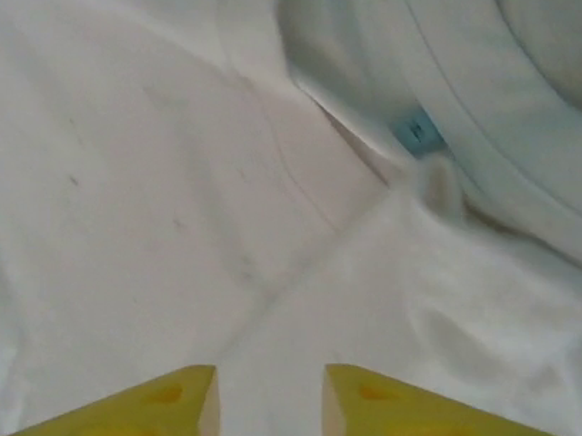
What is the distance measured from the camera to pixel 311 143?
206 mm

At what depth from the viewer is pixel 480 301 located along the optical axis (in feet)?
0.655

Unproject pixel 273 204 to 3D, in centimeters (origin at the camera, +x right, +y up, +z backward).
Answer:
(-0.7, 0.6, -22.4)

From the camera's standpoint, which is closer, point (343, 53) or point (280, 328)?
point (343, 53)

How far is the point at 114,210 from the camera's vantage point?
0.265 m

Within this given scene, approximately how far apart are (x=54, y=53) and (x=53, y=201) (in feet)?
0.255

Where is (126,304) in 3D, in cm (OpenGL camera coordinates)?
(-8.4, -4.4, -28.5)

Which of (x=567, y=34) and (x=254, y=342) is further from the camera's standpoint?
(x=254, y=342)

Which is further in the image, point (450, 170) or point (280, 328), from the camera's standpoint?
point (280, 328)

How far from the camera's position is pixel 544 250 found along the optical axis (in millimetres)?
185

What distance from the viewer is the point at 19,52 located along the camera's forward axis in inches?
10.09

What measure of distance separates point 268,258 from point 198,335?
0.206 feet

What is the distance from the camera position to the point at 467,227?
0.192m

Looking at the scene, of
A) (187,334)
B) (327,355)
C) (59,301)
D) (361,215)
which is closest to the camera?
(361,215)

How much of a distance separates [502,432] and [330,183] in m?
0.145

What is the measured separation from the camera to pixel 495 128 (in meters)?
0.177

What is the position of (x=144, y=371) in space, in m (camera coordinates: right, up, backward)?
(-0.077, -0.081, -0.297)

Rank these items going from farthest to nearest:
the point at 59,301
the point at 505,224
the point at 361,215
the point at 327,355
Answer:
the point at 59,301, the point at 327,355, the point at 361,215, the point at 505,224

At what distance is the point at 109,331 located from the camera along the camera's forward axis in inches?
11.77

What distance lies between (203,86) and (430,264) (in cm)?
10.9

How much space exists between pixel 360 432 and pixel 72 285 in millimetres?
264

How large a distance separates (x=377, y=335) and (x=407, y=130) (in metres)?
0.084

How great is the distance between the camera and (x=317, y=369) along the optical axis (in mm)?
244
